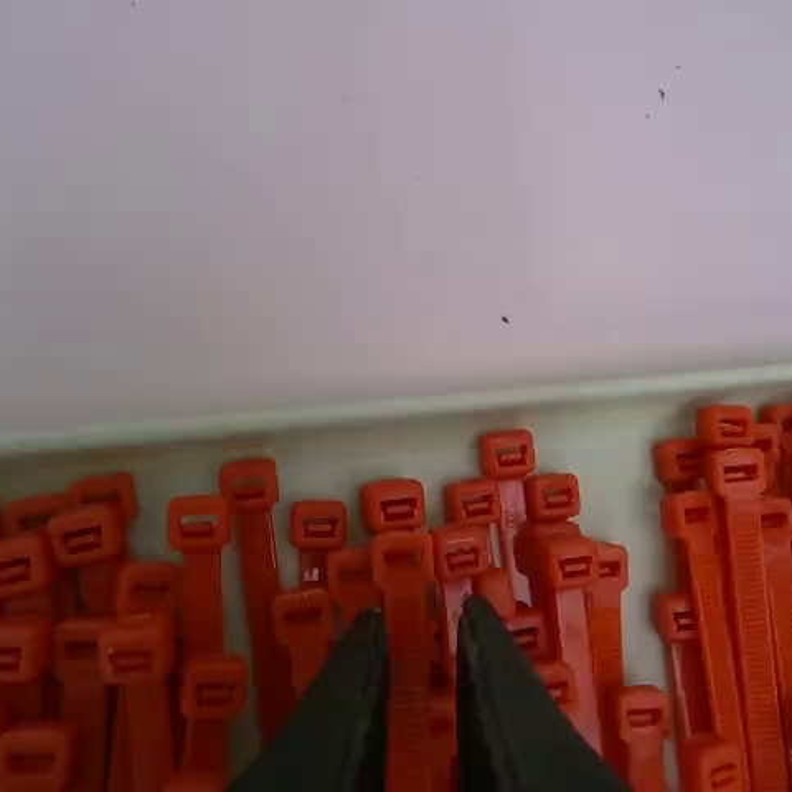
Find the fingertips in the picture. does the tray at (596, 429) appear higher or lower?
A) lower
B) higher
B
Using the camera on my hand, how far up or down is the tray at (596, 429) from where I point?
up: 1.3 cm
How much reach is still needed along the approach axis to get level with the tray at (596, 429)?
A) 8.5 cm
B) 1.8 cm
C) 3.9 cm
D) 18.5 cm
C
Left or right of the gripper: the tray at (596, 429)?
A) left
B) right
B
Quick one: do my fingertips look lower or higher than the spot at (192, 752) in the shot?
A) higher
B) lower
A
